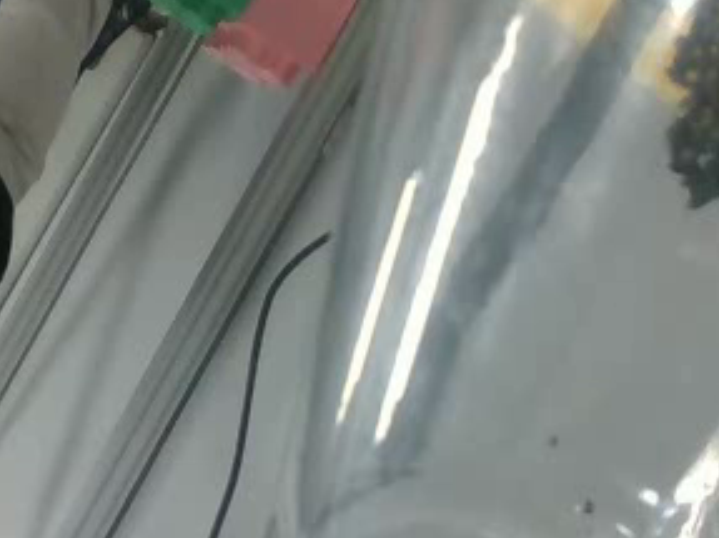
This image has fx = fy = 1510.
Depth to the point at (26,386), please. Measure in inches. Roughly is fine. 134 inches
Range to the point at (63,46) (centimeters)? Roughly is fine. 206 centimeters
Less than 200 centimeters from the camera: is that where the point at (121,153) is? No
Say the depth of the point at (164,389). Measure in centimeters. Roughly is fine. 240 centimeters
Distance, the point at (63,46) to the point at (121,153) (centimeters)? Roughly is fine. 165 centimeters
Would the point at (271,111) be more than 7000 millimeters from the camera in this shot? No
